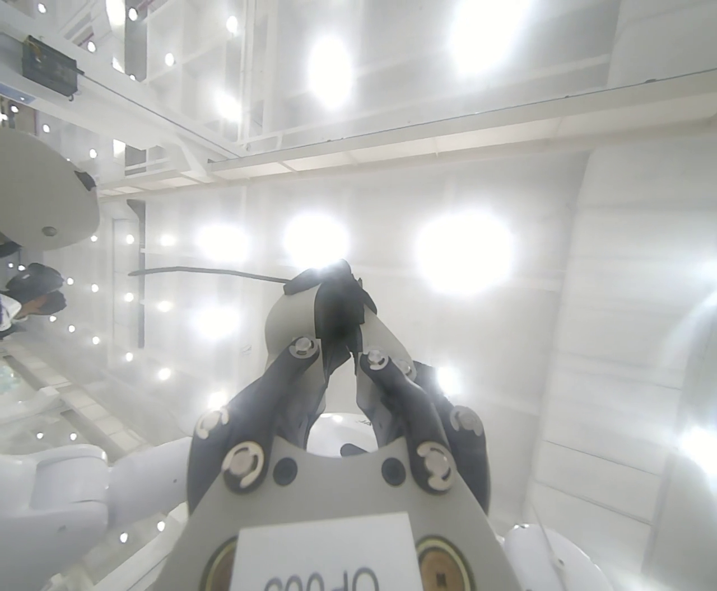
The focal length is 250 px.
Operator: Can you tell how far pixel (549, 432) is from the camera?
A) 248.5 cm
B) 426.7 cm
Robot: B
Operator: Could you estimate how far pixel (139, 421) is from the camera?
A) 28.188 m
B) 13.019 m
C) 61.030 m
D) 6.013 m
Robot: D
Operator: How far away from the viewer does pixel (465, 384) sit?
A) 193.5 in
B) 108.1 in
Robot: A
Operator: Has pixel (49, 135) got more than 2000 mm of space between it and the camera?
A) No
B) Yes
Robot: B
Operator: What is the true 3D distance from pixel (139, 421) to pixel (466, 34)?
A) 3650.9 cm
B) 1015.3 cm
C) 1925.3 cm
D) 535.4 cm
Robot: B
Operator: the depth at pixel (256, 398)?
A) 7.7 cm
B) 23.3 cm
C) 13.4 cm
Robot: A
